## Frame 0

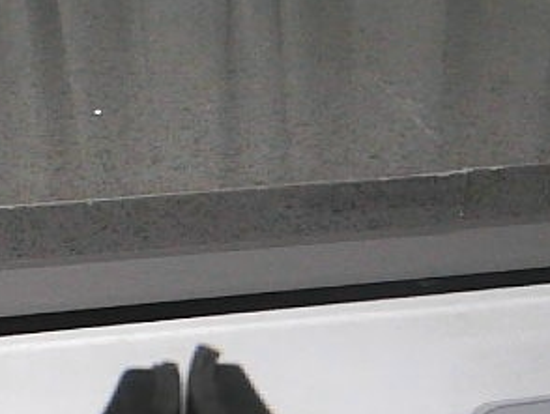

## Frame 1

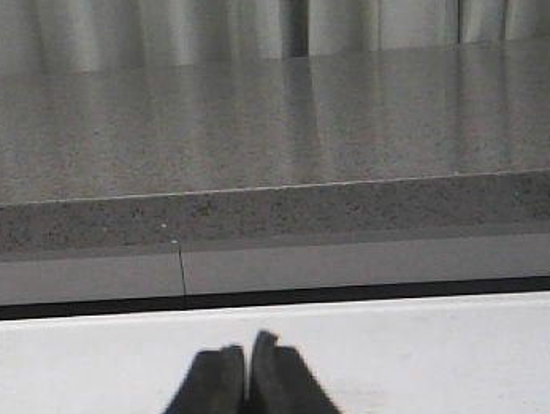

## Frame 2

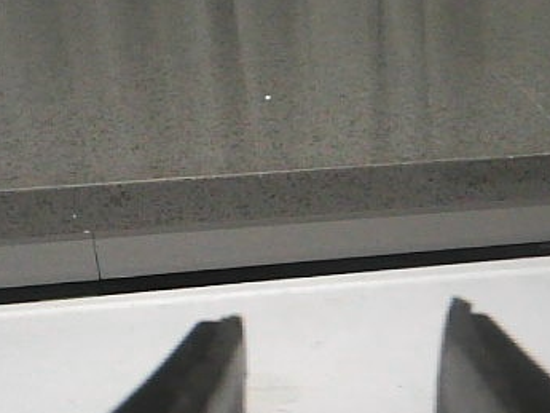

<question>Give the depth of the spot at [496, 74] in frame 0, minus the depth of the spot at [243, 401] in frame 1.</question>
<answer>68.7 cm</answer>
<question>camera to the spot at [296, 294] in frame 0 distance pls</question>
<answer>63.2 cm</answer>
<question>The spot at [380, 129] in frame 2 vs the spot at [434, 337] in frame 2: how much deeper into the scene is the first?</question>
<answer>8.5 cm</answer>
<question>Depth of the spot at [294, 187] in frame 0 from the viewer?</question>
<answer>58.1 cm</answer>
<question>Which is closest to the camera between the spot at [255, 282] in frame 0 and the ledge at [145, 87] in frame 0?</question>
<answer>The spot at [255, 282] in frame 0</answer>
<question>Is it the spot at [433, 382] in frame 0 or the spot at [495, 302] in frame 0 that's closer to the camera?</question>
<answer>The spot at [433, 382] in frame 0</answer>
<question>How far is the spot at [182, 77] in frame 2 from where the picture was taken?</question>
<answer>75.6 cm</answer>
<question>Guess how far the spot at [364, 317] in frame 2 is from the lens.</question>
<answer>56.2 cm</answer>
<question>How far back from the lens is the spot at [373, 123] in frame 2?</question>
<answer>63.4 cm</answer>
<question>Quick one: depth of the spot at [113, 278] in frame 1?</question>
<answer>58.4 cm</answer>
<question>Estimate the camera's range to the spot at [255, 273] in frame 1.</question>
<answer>58.3 cm</answer>
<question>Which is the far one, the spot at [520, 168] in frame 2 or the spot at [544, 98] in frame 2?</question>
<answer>The spot at [544, 98] in frame 2</answer>
